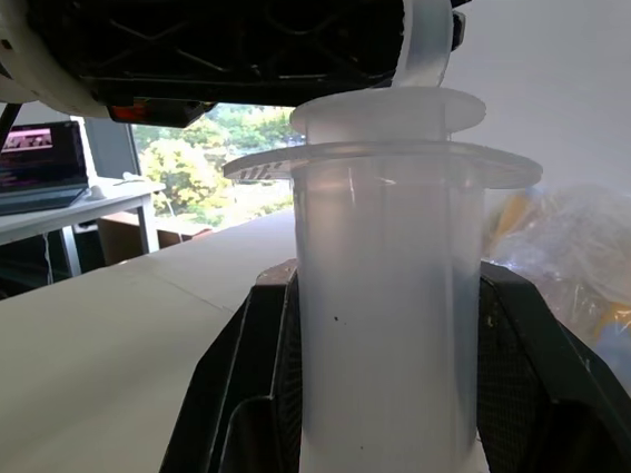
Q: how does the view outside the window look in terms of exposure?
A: bright and a bit overexposed
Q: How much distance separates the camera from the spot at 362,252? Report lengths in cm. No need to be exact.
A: About 7 centimetres.
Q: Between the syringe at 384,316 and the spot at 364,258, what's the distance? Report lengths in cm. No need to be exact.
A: About 1 centimetre.
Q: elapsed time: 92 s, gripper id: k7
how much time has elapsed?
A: 92 s
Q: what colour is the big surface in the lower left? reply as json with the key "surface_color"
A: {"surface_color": "white"}
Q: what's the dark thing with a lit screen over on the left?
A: a laptop
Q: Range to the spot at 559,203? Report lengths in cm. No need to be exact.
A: About 42 centimetres.
